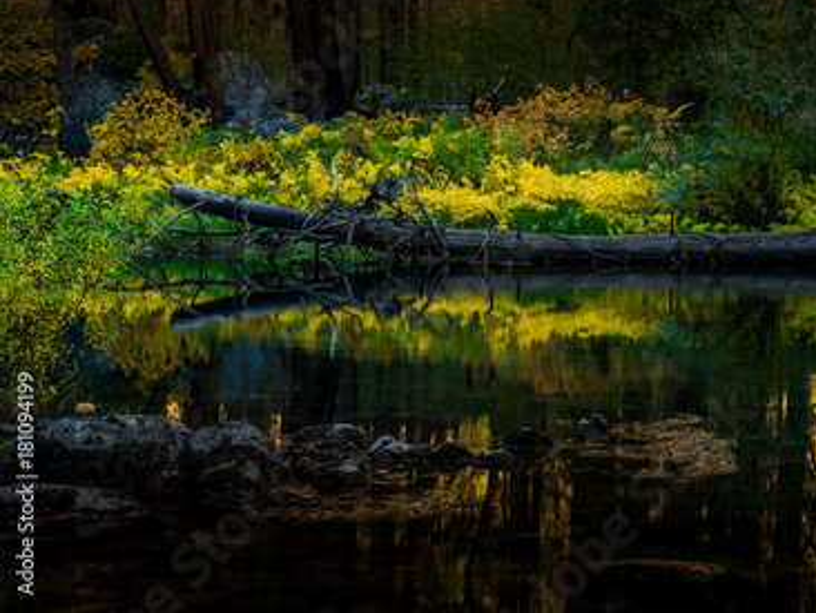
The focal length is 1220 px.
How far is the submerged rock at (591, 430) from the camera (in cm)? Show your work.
Edges: (574, 432), (613, 432)
True size: about 22.6 cm
Size in pixels = 613 - 574 = 39 px
Depth = focal length * true size / size in pixels = 1220 * 22.6 / 39 = 707.0 cm
